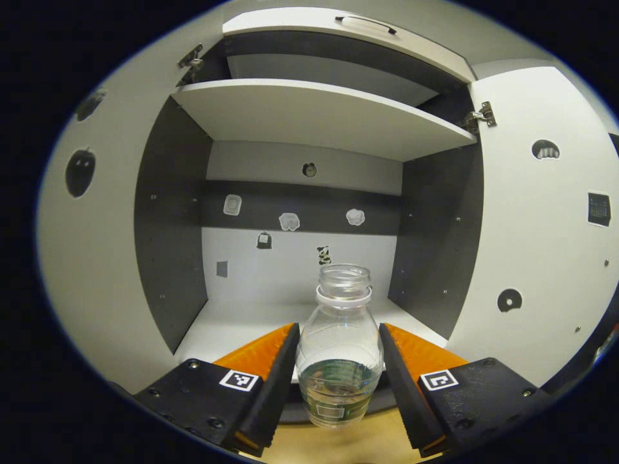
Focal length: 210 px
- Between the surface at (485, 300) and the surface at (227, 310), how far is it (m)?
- Approximately 0.501 m.
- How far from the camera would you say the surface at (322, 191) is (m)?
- Approximately 0.453 m.
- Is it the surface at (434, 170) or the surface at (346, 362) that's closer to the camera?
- The surface at (346, 362).
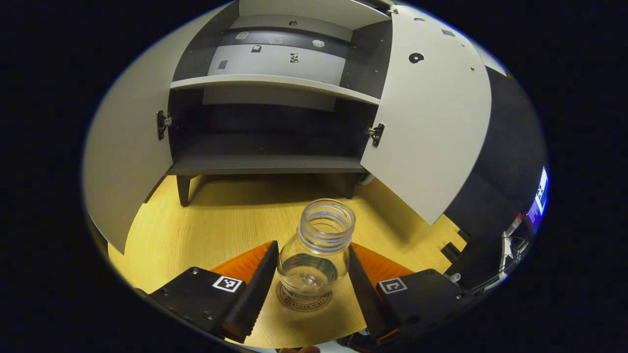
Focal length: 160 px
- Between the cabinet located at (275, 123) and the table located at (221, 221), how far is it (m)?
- Approximately 0.370 m.
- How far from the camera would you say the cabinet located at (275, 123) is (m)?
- Approximately 0.471 m.
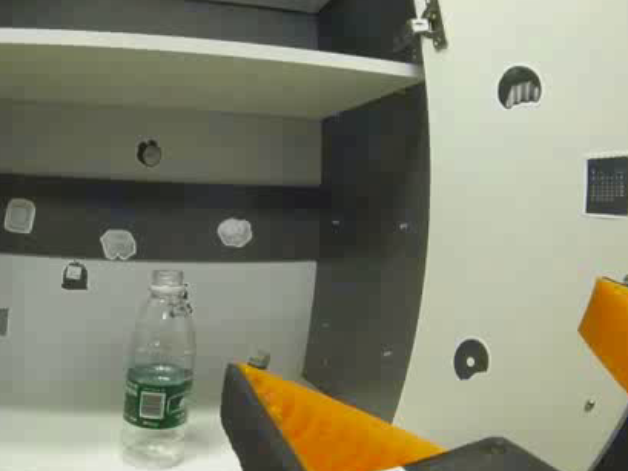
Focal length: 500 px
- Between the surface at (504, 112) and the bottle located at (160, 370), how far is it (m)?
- Approximately 0.367 m.
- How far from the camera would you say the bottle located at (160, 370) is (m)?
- Approximately 0.394 m.
